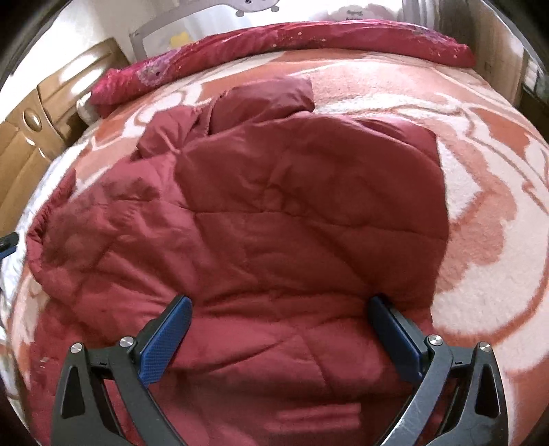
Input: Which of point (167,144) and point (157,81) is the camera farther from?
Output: point (157,81)
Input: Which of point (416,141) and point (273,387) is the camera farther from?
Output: point (416,141)
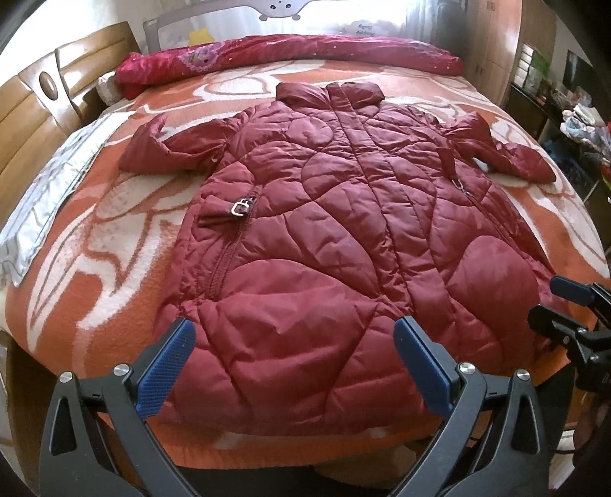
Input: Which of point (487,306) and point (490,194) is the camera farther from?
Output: point (490,194)
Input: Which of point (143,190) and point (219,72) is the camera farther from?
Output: point (219,72)
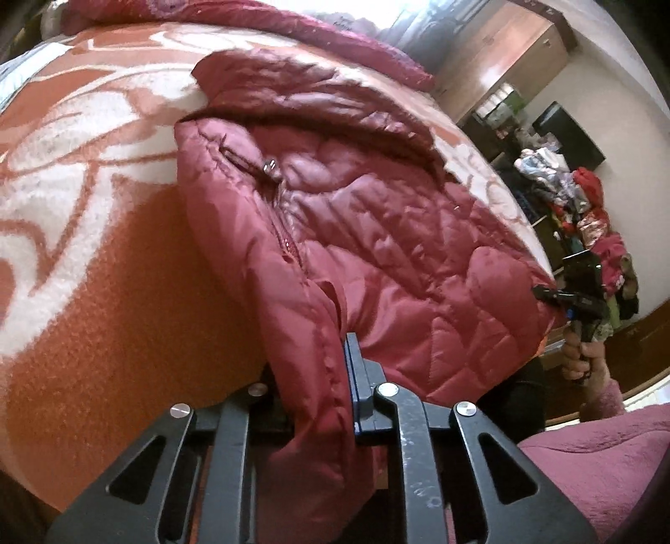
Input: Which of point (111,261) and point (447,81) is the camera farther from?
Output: point (447,81)
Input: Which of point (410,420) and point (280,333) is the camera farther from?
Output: point (280,333)
